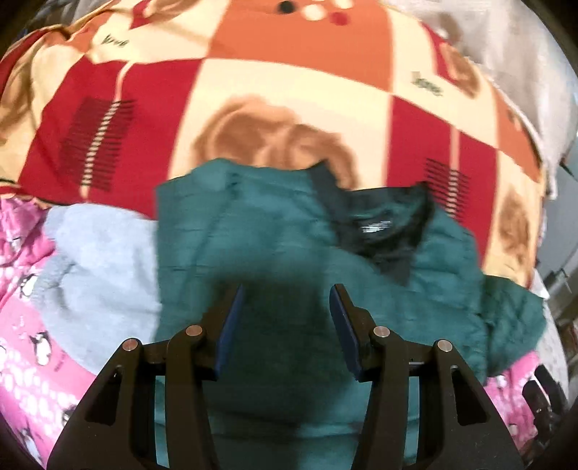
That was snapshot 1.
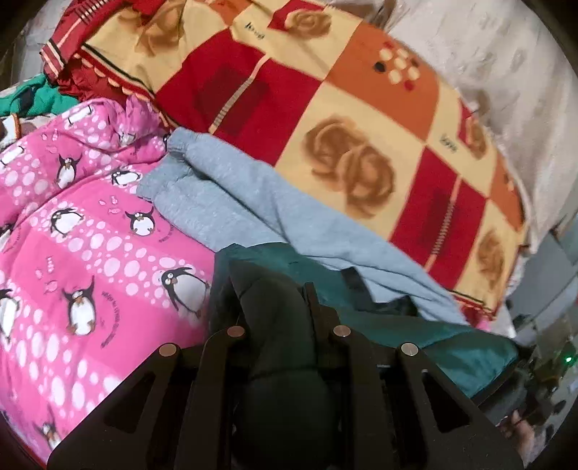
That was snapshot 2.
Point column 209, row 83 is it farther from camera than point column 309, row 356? yes
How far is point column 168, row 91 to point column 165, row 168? 5.5 in
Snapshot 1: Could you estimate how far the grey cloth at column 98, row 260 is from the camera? 7.3 in
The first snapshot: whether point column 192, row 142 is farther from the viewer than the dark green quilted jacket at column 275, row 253 yes
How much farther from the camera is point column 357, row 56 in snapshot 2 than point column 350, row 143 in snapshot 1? 3.7 in
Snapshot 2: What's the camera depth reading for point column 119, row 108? 9.4 in
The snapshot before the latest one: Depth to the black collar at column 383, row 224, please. 9.8 in
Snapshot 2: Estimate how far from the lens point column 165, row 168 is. 11.9 in
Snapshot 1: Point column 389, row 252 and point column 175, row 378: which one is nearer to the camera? point column 175, row 378
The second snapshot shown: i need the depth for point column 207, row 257 9.8 in
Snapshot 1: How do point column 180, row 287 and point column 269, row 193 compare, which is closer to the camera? point column 180, row 287
